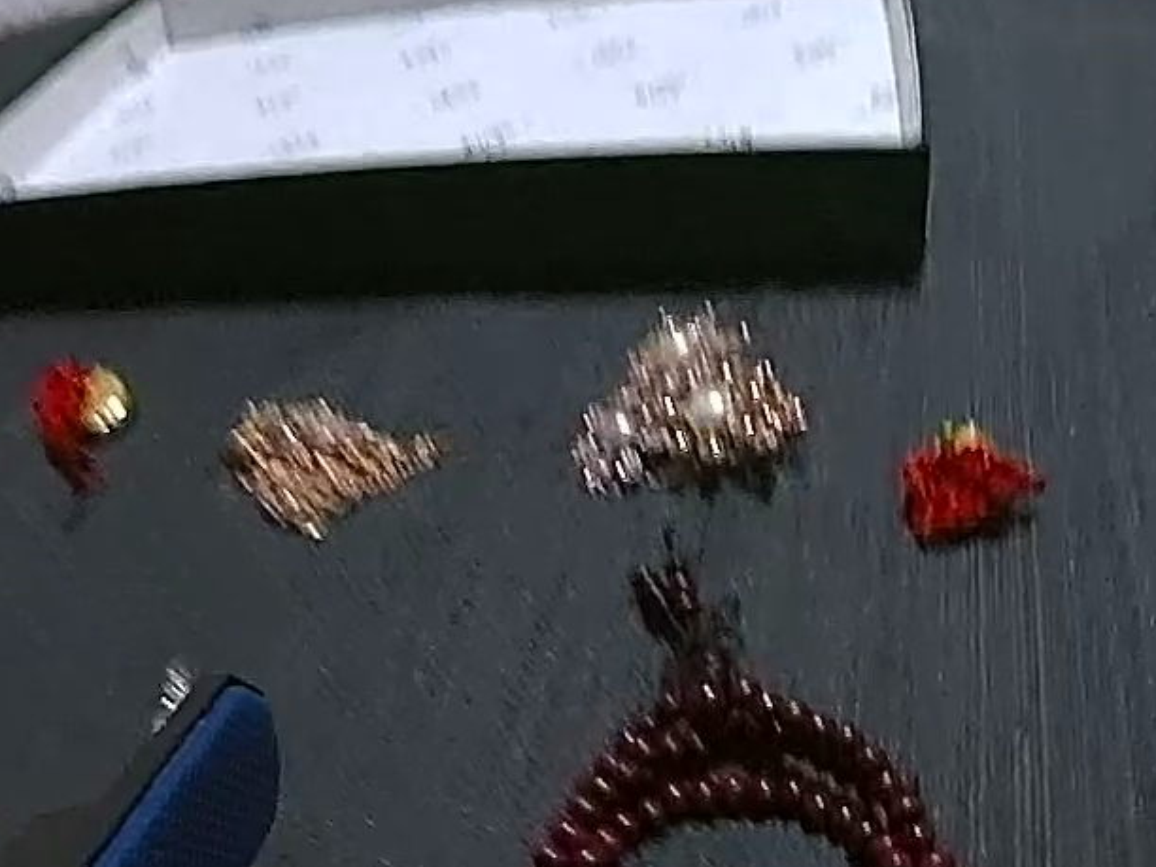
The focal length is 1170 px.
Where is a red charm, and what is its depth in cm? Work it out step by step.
Location: (960, 484)
Opposite edges: (912, 536), (1000, 448)
Size in the image = √((1000 - 912)² + (536 - 448)²) = 124 px
Physical size ≈ 2.3 cm
Depth = focal length · physical size / size in the image = 1170 · 2.3 / 124 = 21.7 cm
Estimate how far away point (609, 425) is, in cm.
23.6
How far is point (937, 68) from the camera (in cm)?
39.5
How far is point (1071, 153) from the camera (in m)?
0.34
